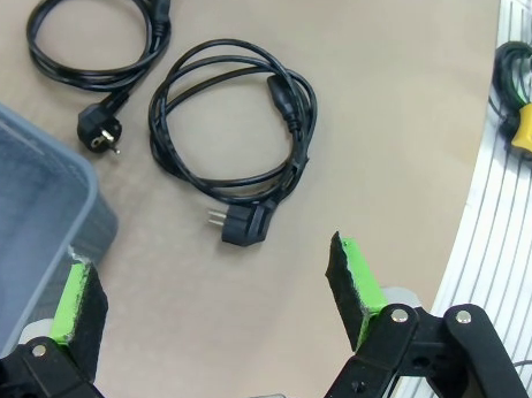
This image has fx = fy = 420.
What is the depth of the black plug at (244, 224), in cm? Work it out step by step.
Actual span: about 3.4 cm
Edges: (242, 205), (247, 246)
Span in pixels = sqrt((247 - 242)^2 + (246 - 205)^2) = 41 px
Depth = focal length * actual span / span in pixels = 420 * 3.4 / 41 = 34.8 cm
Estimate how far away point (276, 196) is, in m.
0.36
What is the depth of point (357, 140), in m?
0.40
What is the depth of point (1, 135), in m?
0.35
